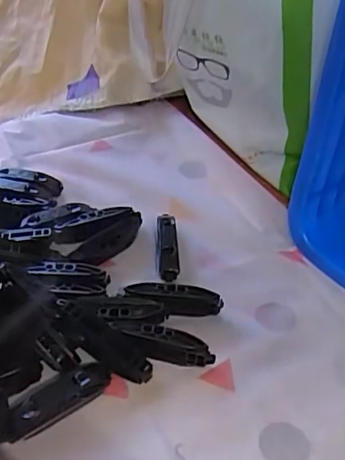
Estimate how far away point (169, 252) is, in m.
0.46
